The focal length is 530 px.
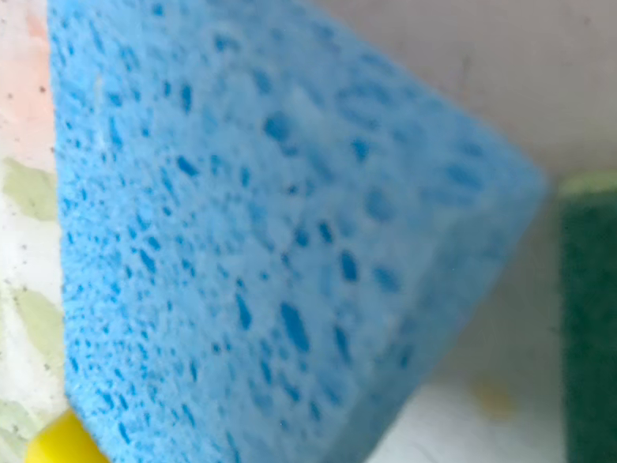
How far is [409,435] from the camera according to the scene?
4.39 inches

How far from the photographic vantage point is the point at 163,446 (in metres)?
0.10

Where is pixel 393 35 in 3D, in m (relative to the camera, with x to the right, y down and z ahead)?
(0.013, -0.029, 0.084)

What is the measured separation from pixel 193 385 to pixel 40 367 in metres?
0.11

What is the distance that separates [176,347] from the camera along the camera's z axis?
8.8cm

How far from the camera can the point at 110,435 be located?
12.2cm

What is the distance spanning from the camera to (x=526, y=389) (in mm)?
97

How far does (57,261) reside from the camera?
0.481ft

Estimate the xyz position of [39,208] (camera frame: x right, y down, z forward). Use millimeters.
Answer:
(-76, -6, 142)

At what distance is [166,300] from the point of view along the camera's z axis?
3.38 inches

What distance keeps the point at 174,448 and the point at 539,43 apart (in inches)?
3.46

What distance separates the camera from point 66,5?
0.08 meters

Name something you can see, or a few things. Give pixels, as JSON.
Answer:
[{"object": "loose blue sponge", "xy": [261, 194]}]

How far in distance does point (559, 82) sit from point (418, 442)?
6.9 centimetres

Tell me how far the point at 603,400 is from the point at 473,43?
4.8 cm
